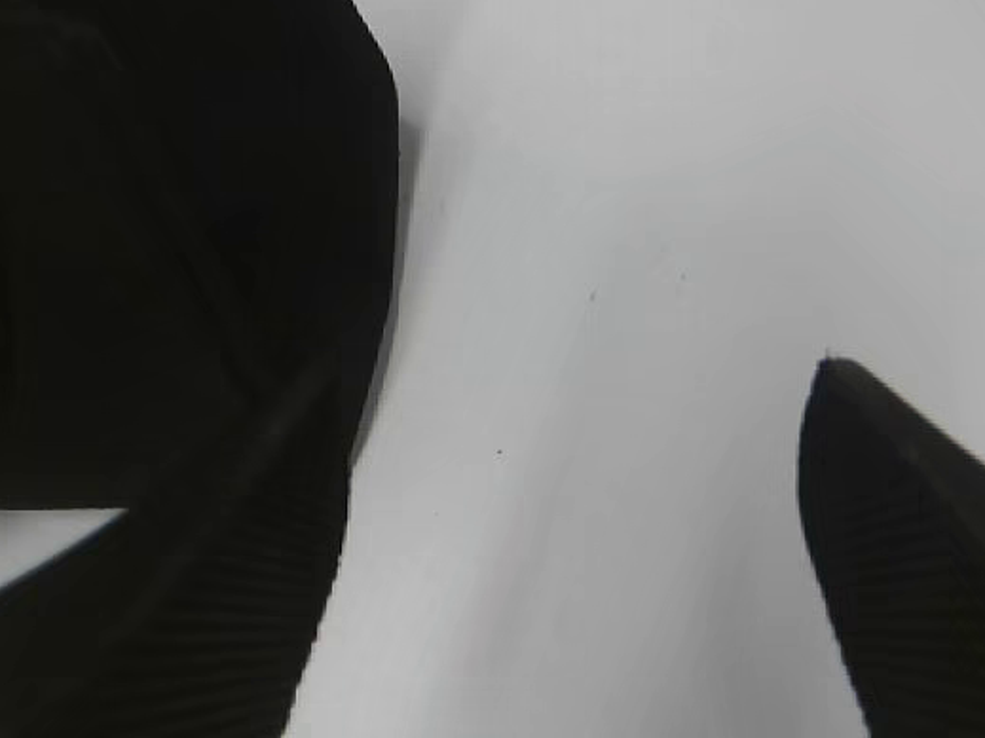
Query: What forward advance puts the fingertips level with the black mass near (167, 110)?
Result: 8.3 cm ahead.
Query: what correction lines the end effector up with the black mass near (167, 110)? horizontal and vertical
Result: The offset is 8.0 cm left and 2.1 cm up.
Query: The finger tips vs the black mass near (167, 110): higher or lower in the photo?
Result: The finger tips are lower in the photo.
